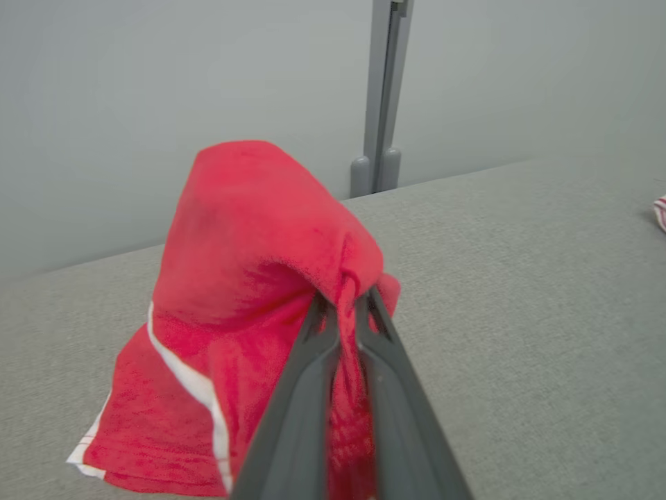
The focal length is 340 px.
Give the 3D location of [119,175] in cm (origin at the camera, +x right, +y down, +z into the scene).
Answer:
(-33.5, -11.7, 55.2)

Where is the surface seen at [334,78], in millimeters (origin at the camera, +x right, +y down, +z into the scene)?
(2, -273, 548)

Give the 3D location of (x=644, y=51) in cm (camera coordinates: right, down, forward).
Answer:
(67.9, -43.5, 68.5)

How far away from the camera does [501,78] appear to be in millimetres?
646

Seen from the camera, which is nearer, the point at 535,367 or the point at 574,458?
the point at 574,458

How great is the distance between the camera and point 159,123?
51.7 cm

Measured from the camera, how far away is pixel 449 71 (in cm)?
61.0

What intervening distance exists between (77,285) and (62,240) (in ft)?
1.105

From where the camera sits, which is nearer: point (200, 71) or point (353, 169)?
point (200, 71)

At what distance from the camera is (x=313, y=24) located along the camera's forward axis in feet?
1.593

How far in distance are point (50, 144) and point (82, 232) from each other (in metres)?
0.165

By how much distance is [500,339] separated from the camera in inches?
10.46

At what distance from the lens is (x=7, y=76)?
0.420m

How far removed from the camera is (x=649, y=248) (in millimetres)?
327

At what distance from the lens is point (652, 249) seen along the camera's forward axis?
0.326 m

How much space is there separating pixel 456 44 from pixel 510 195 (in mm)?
333

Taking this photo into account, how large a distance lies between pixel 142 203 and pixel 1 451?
43.6cm

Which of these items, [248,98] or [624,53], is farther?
[624,53]

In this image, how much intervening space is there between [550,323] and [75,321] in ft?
1.361

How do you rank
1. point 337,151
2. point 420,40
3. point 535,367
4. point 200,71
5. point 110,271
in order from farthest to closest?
point 337,151, point 420,40, point 200,71, point 110,271, point 535,367

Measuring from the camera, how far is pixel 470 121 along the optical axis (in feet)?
2.303

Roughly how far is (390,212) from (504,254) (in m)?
0.130

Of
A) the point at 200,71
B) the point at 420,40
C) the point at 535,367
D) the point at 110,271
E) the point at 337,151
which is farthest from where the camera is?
the point at 337,151
